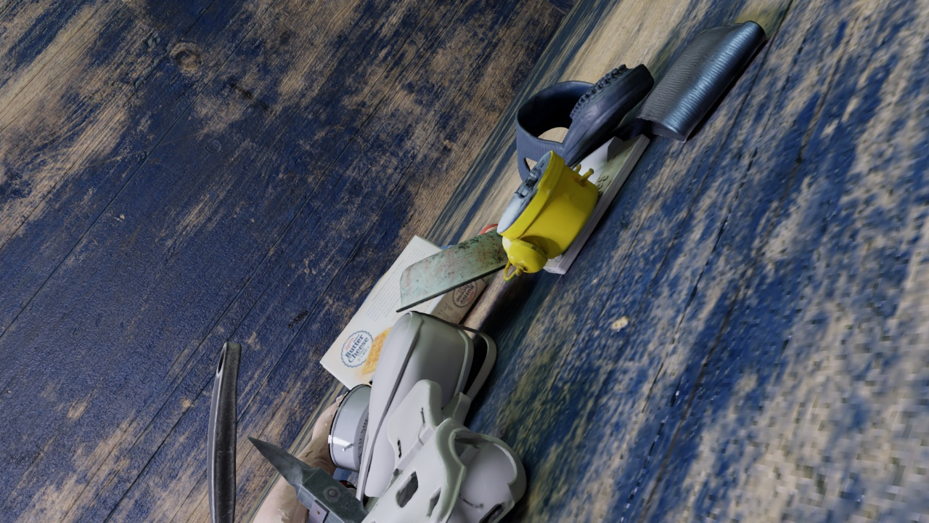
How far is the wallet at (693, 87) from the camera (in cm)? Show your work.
Edge pixels: (750, 21), (658, 135)
Real size ≈ 11.1 cm
Size in the image = √((750 − 658)² + (135 − 21)²) = 146 px
Focal length ≈ 670 px
Depth = focal length × real size ÷ size in the image = 670 × 11.1 ÷ 146 = 50.9 cm
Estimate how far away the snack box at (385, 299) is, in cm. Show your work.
Edge pixels: (442, 249), (338, 380)
Real size ≈ 21.1 cm
Size in the image = √((442 − 338)² + (380 − 249)²) = 167 px
Depth = focal length × real size ÷ size in the image = 670 × 21.1 ÷ 167 = 84.7 cm
